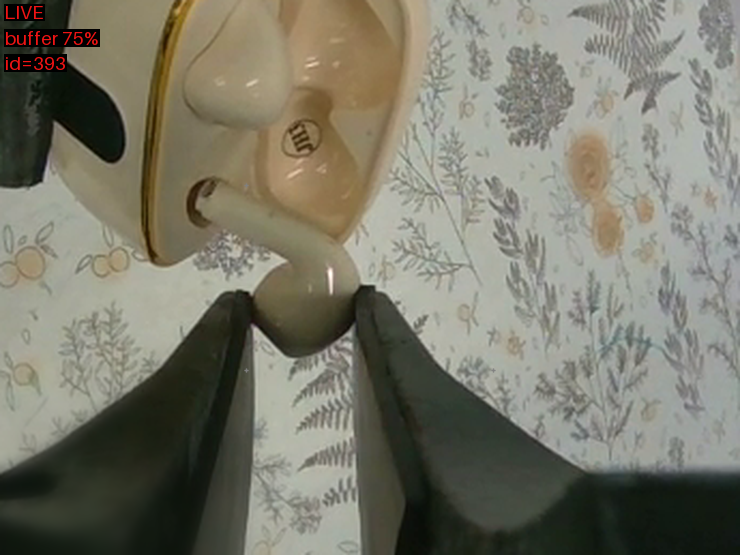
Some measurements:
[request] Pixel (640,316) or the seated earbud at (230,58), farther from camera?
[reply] pixel (640,316)
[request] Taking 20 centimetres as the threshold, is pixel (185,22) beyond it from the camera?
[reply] no
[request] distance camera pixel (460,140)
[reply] 49 centimetres
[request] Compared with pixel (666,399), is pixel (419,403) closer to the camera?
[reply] yes
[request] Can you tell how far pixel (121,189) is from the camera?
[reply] 13 centimetres
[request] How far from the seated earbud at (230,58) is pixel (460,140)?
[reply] 39 centimetres
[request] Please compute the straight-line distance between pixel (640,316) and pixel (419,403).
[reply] 52 centimetres
